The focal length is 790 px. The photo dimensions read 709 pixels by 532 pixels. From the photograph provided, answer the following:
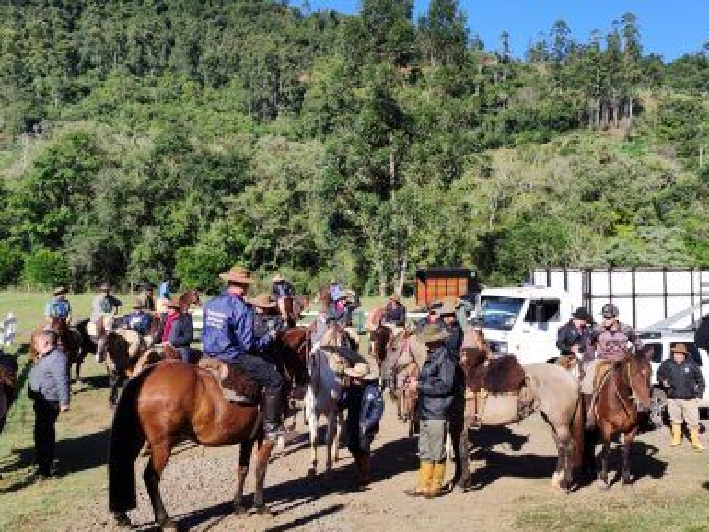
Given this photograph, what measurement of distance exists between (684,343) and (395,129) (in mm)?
28320

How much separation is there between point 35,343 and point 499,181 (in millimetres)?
34483

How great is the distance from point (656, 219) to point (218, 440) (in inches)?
1586

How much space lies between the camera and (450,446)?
29.5 feet

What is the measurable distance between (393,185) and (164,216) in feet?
41.0

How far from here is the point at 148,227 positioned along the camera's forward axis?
136 feet

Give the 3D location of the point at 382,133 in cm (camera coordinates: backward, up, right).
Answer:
(-3811, 644, 135)

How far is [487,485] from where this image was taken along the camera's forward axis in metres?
8.94

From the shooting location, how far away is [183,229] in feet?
134

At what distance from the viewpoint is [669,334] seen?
1258 cm

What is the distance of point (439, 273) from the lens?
92.2 ft

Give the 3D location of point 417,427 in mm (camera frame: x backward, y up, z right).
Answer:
(-10554, -2144, 834)

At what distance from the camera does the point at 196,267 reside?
128 feet

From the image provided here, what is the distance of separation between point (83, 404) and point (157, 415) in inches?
317

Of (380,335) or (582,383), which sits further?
(380,335)

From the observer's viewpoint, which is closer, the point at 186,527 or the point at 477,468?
the point at 186,527

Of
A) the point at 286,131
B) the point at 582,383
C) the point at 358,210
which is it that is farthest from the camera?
the point at 286,131

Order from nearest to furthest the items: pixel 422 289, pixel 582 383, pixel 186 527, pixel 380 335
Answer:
pixel 186 527 < pixel 582 383 < pixel 380 335 < pixel 422 289

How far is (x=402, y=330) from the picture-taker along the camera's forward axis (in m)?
10.8

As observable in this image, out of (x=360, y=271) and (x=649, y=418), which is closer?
(x=649, y=418)

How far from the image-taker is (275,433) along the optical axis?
8.04 m

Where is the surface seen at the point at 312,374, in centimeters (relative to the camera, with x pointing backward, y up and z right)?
(-925, -126, -49)

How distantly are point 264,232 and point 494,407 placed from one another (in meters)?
33.1
